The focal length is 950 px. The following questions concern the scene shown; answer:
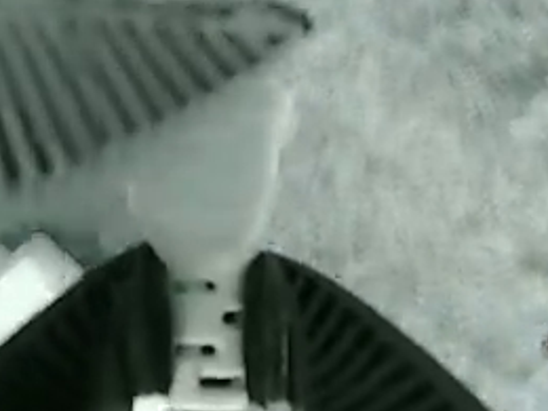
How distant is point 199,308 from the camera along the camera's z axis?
127 mm

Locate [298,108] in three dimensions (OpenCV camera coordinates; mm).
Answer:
(6, -25, 241)

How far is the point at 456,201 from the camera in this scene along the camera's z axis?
0.246m

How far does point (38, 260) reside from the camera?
0.717ft

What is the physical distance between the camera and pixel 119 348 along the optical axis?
0.377 feet

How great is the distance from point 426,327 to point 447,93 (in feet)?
0.198

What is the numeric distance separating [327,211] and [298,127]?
0.023 meters

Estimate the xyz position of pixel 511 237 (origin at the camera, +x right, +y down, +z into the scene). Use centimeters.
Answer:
(6.1, 0.8, 24.7)

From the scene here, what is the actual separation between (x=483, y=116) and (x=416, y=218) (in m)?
0.032

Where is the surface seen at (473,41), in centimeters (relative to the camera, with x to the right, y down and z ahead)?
(5.2, -4.3, 24.4)

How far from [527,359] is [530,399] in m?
0.010

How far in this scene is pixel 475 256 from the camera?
24.7 centimetres

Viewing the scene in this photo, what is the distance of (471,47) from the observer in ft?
0.800

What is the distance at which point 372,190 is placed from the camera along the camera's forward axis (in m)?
0.244

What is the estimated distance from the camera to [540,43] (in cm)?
24.6

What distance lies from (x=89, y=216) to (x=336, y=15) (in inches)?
3.13

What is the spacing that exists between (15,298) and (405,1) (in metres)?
0.120

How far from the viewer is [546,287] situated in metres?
0.249
